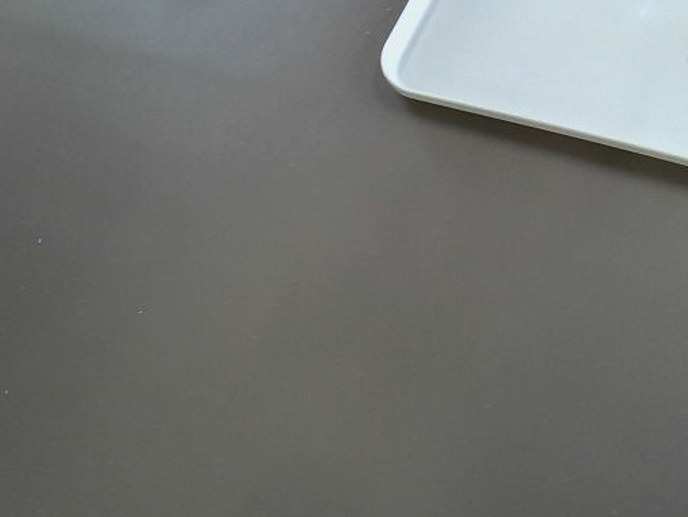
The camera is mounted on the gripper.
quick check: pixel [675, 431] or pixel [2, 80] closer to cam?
pixel [675, 431]
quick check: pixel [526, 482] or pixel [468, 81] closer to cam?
pixel [526, 482]
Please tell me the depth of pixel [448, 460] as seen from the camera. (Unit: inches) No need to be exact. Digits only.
13
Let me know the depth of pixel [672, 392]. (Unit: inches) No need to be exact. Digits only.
12
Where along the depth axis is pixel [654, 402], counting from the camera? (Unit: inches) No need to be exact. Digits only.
12
